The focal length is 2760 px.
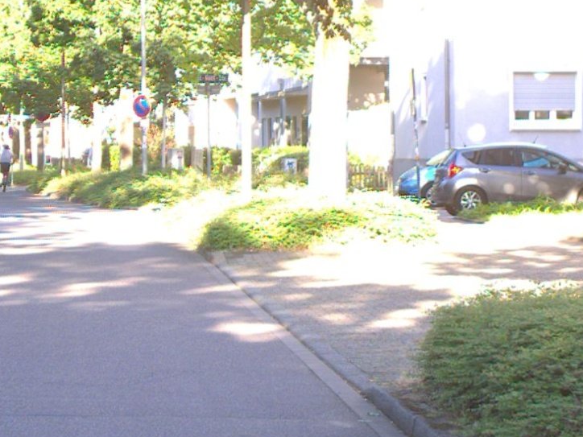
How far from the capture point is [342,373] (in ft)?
63.5

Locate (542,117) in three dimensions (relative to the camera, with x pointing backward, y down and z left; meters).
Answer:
(-70.32, -2.55, -6.34)

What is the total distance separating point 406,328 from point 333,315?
1.71m

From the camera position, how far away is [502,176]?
5829 centimetres

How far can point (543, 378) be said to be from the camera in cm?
1335

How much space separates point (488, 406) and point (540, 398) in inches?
37.2

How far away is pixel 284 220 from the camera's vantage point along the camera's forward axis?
37.1 m

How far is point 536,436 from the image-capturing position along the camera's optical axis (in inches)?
516

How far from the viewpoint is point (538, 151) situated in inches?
2299

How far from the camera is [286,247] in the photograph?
3639 centimetres

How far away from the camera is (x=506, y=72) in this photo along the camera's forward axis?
7024cm

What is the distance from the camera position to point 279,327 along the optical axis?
2367cm

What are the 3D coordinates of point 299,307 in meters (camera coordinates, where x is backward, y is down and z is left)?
(-26.13, 0.84, -0.07)

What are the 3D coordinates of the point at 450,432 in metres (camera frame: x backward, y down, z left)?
(-14.66, 1.13, -0.84)

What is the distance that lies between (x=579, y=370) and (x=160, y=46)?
207 feet

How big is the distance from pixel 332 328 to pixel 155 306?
329 centimetres

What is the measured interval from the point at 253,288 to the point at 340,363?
371 inches
